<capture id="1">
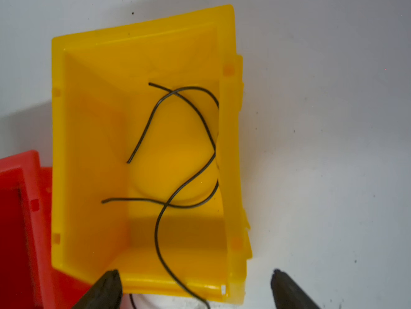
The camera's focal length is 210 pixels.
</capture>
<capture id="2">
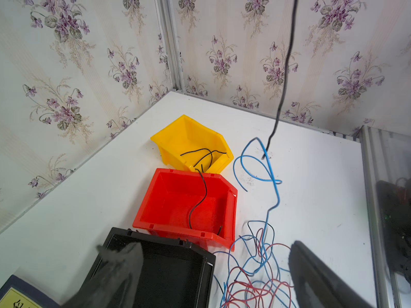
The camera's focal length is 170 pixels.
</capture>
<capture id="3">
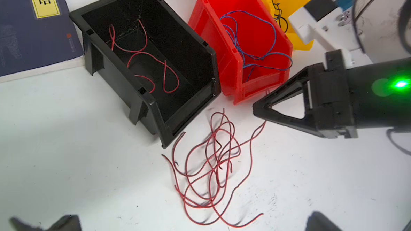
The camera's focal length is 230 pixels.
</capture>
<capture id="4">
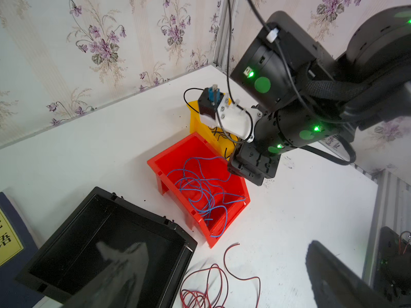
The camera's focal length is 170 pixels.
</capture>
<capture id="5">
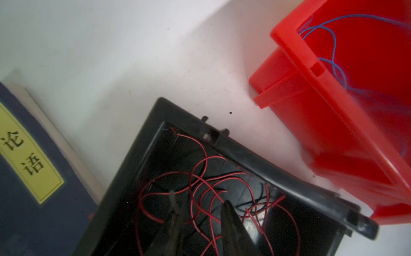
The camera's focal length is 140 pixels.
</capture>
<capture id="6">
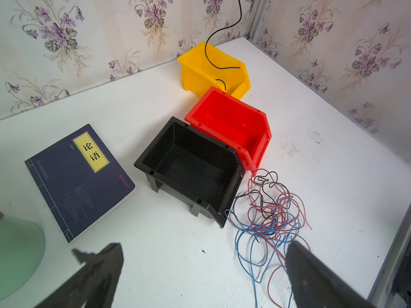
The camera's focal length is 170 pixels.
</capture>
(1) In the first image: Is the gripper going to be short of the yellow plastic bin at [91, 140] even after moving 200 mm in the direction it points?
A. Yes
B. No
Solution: B
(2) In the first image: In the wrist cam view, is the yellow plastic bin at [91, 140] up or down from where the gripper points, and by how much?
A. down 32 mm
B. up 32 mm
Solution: B
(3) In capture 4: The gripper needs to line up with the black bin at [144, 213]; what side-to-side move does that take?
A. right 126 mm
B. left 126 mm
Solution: B
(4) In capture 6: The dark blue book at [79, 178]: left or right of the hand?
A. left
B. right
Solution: A
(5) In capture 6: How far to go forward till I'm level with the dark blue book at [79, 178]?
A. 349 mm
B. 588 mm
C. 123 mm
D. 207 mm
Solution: D
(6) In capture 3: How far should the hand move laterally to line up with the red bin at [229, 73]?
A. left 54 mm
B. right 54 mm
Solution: B
